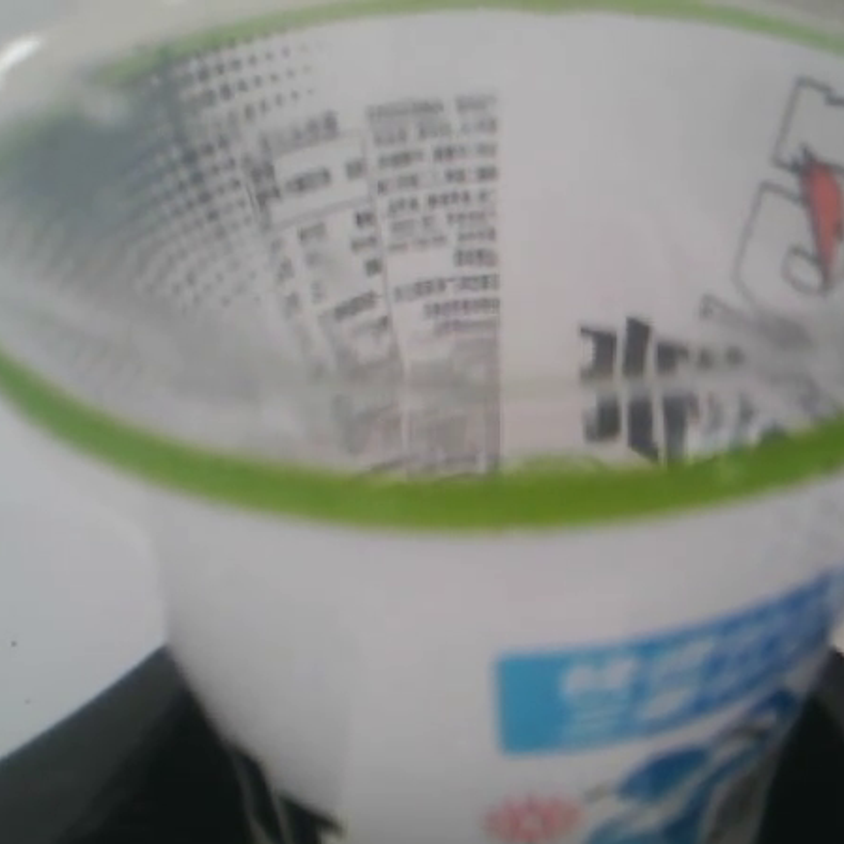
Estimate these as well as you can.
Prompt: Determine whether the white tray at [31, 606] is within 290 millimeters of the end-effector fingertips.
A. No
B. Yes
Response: B.

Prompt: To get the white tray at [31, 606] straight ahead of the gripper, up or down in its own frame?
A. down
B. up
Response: A.

